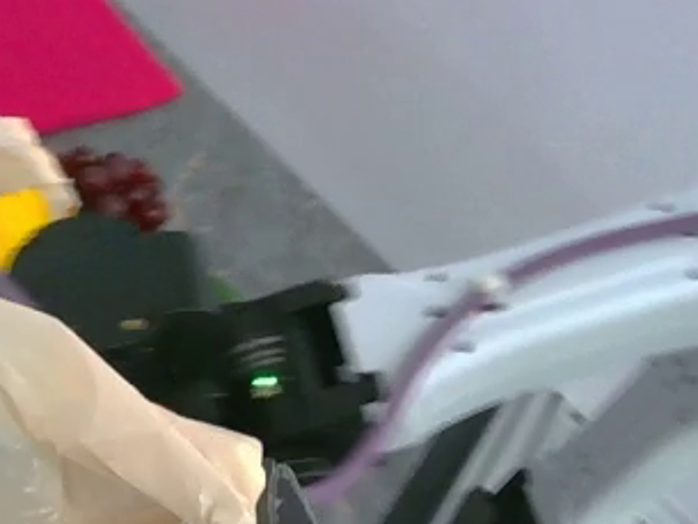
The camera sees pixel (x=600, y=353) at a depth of 368 millimeters.
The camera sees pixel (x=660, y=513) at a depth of 928 millimeters.
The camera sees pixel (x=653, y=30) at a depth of 784 millimeters.
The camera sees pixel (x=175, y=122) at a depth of 855 millimeters.
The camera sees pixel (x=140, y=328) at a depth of 282 millimeters.
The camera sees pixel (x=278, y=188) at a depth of 890 millimeters.
